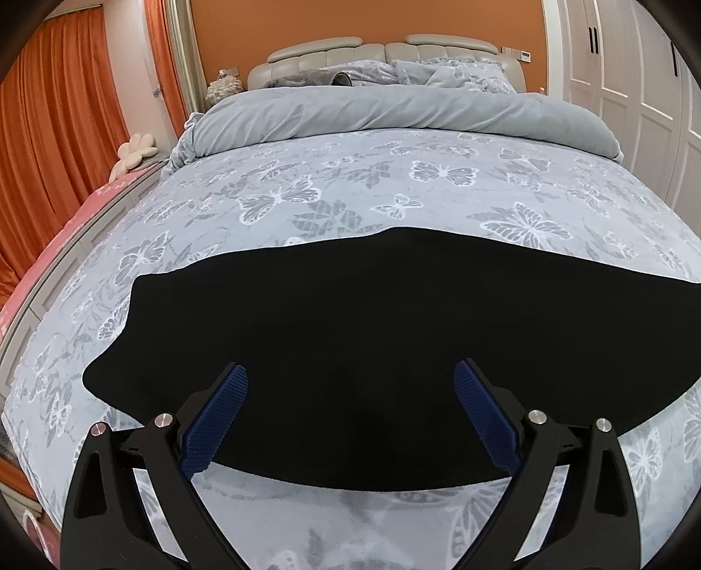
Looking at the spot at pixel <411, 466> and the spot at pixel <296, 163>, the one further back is the spot at pixel <296, 163>.
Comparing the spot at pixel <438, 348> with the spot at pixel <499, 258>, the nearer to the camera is the spot at pixel <438, 348>.
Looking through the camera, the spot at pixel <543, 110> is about 56.4 cm away.
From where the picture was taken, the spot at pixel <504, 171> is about 43.1 cm away.
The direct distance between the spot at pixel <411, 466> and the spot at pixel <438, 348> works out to 8.6 cm.
